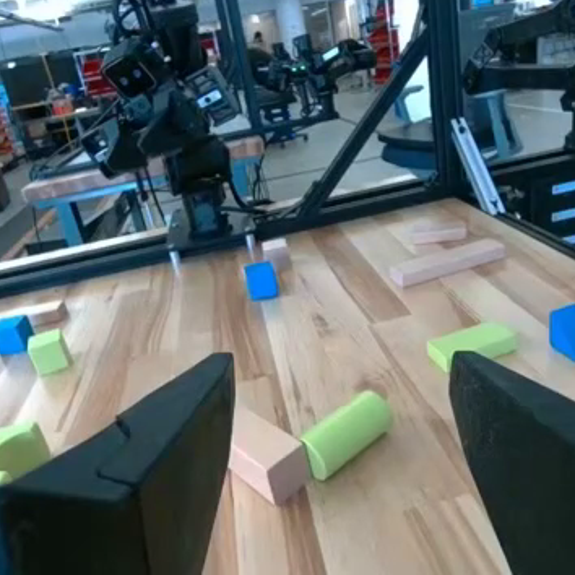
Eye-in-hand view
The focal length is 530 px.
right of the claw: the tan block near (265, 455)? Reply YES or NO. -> NO.
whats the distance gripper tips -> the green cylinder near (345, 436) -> 8.7 inches.
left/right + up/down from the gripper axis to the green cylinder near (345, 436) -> Right by 0.6 inches; down by 5.4 inches.
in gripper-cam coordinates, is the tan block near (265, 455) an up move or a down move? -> Down.
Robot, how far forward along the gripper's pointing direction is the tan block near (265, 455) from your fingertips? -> 6.2 inches.
